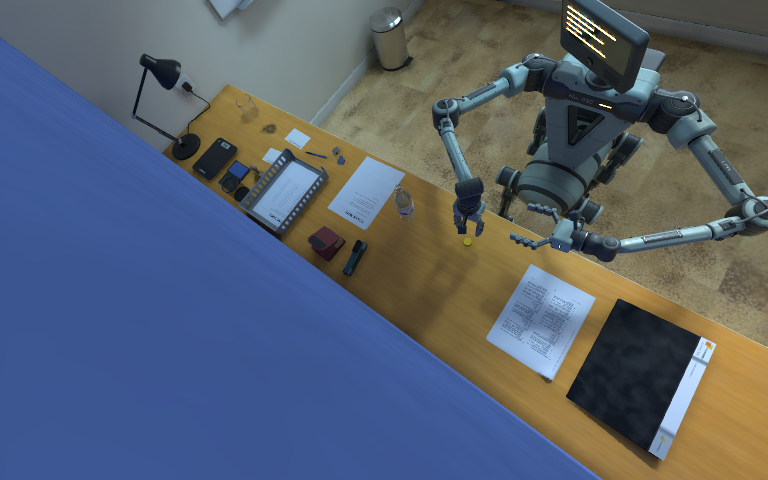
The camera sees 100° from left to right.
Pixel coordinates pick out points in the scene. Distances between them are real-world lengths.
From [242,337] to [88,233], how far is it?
0.079 feet

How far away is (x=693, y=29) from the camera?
6.843ft

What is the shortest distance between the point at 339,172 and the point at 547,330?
1.026 meters

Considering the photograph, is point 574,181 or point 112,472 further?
point 574,181

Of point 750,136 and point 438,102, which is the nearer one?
point 438,102

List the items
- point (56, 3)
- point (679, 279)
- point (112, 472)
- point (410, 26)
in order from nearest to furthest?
point (112, 472) < point (56, 3) < point (679, 279) < point (410, 26)

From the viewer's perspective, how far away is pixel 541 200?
1350mm

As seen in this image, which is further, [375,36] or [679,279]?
[375,36]

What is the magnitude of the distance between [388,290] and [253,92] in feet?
5.387

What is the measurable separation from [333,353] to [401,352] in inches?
5.98

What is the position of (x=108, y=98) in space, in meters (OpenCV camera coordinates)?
(-1.279, -0.657, 1.495)

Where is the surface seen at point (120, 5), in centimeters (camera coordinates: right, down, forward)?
(-112.6, -100.2, 137.6)

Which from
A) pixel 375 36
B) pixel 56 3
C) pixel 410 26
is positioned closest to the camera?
pixel 56 3

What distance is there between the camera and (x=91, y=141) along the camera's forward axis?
0.136m

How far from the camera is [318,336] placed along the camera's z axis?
8.1 cm

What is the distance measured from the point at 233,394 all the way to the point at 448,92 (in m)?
2.717

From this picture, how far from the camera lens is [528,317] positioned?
104.9 cm

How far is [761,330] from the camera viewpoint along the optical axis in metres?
1.492

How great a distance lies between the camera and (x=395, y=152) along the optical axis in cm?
235.1

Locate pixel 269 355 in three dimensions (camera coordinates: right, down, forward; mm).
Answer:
(-16, 16, 46)

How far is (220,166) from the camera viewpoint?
1.616 metres

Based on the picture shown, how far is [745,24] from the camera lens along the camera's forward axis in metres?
1.934

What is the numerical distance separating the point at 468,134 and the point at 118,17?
195.9 cm
